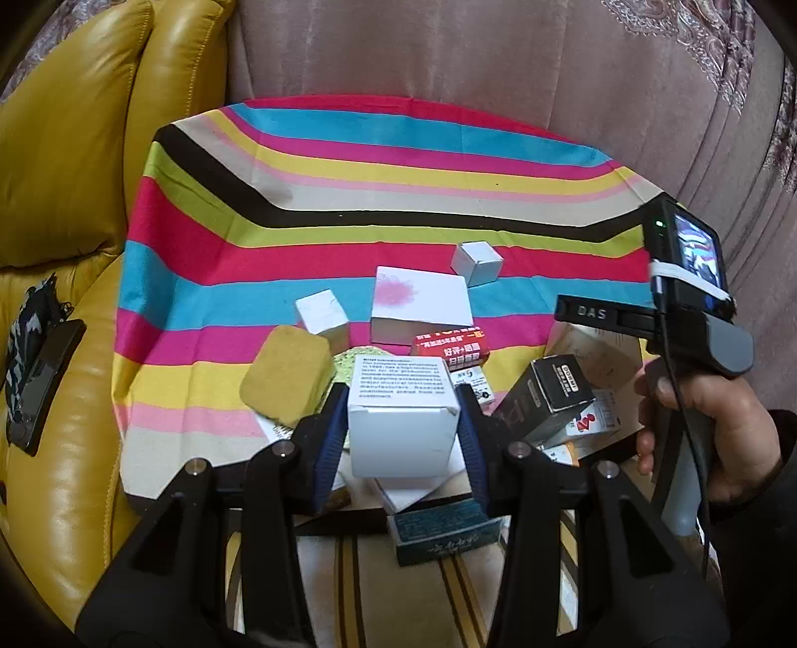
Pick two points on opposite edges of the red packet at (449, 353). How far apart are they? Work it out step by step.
Real span: about 3.1 cm
Edges: (447, 331), (452, 370)
Span in the image = sqrt((452 - 447)^2 + (370 - 331)^2) = 39 px
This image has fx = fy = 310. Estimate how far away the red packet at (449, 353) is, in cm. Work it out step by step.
Distance from the camera = focal length * real span / span in the image = 310 * 3.1 / 39 = 24.6 cm
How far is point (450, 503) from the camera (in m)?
0.189
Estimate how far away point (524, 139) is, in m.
0.539
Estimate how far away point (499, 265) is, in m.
0.340
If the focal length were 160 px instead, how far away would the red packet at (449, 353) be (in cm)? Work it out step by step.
Distance from the camera = focal length * real span / span in the image = 160 * 3.1 / 39 = 12.7 cm
